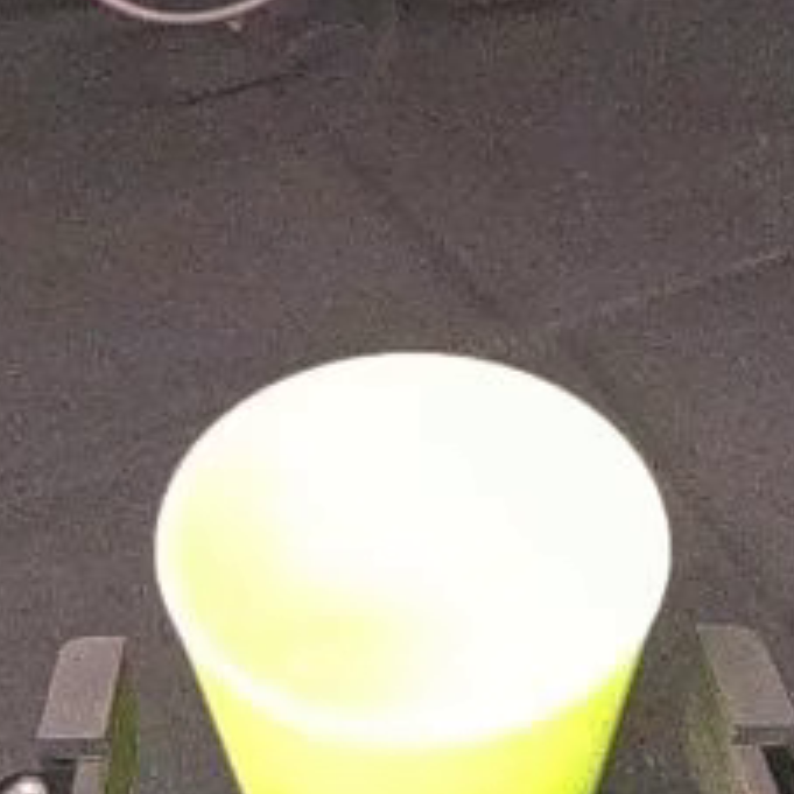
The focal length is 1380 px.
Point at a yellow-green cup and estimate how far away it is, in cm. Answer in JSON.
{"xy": [414, 550], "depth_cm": 20.3}
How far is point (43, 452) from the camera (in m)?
0.305
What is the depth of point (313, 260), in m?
0.357
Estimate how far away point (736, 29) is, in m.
0.445
